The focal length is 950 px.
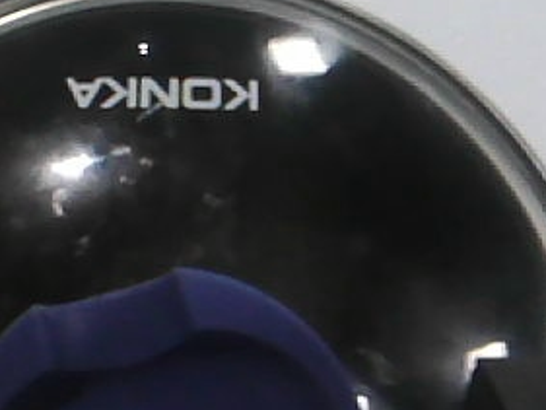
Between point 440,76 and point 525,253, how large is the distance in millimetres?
35

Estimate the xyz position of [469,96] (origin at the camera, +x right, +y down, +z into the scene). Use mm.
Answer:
(36, -20, 179)

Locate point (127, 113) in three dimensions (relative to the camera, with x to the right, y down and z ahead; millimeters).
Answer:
(-26, -16, 169)

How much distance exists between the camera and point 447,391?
0.569 ft

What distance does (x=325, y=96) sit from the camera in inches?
6.80

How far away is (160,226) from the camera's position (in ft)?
0.55

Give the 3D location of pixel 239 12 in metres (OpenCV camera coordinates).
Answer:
(-0.006, -0.035, 0.173)

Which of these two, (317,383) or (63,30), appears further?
(63,30)

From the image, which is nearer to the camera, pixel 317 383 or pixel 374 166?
pixel 317 383

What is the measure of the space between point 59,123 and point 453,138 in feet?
0.23

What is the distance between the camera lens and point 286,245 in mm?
170

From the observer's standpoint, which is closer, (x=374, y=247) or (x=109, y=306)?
(x=109, y=306)

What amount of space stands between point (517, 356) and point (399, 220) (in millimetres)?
31

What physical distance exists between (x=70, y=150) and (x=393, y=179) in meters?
0.06

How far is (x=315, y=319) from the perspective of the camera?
17.0 centimetres

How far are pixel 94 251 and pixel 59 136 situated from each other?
2.2cm

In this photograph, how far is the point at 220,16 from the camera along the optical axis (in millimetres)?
173

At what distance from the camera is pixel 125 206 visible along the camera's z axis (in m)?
0.17

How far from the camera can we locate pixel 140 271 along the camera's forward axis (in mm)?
166

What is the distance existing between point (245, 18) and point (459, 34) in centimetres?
11.2

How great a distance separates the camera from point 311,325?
0.17 metres
